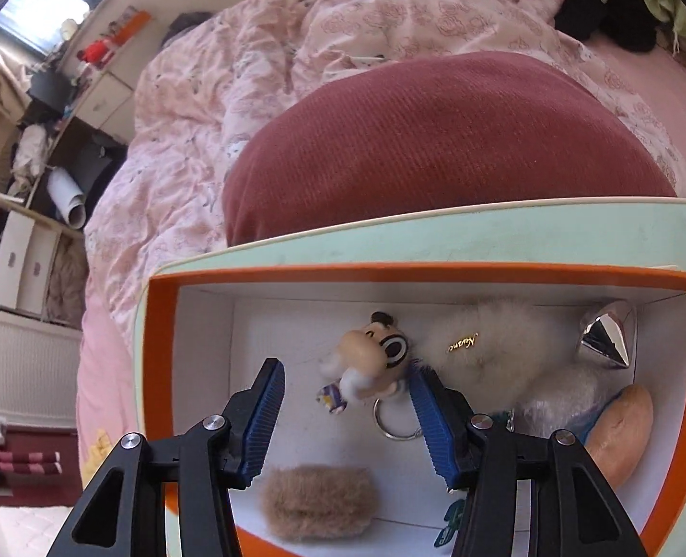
Depth of the cartoon-face keychain at column 375, row 362 from the viewer?
A. 20.0 centimetres B. 6.0 centimetres C. 11.0 centimetres
=> C
Give me the range from the camera to the spot at column 117, row 307.
A. 22.4 centimetres B. 45.8 centimetres
=> B
Give me the depth of the spot at column 546, row 97.
A. 12.8 centimetres B. 90.5 centimetres C. 24.5 centimetres D. 47.1 centimetres
=> A
Not the pixel distance, the real one: how far is the cartoon-face keychain at column 375, row 362 from the maroon cushion at column 442, row 146?
A. 6.2 centimetres B. 11.5 centimetres C. 3.3 centimetres D. 1.8 centimetres
=> B
How far into the scene is the maroon cushion at column 442, row 146, counting from the camera?
A. 6.7 centimetres B. 14.2 centimetres
=> B
How far is it from the spot at column 423, row 398 over to the spot at column 483, row 403?
A. 3.5 centimetres B. 20.0 centimetres C. 11.2 centimetres D. 6.3 centimetres
=> A
Which is nearer to the camera, would you say: the spot at column 202, row 440 or the spot at column 423, row 398?
A. the spot at column 423, row 398 B. the spot at column 202, row 440
=> B
